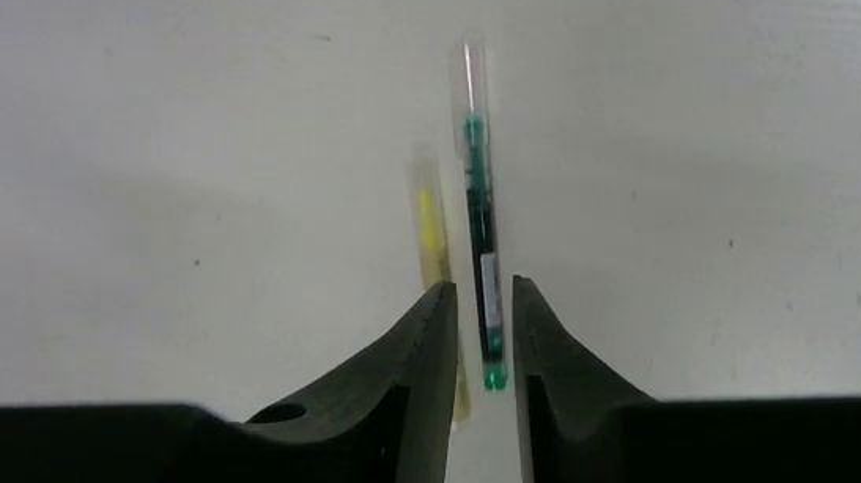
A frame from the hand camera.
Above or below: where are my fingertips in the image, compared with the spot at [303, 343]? Above.
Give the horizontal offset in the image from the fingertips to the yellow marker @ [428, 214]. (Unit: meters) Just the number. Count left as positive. +0.028
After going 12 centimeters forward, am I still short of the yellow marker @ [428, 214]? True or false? False.
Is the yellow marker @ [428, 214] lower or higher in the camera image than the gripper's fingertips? Higher.
